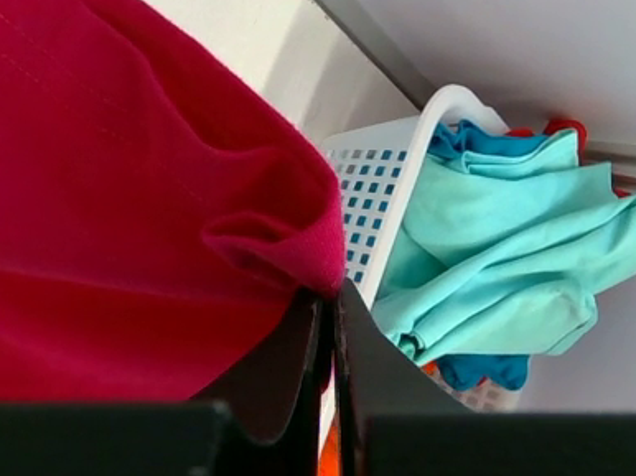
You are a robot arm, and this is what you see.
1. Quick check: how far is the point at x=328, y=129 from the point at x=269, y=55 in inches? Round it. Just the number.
3
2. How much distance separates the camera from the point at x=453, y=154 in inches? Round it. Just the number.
15
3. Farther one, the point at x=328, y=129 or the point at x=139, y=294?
point at x=328, y=129
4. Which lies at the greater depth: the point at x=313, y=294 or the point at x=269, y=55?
point at x=269, y=55
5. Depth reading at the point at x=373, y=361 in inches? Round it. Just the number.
4
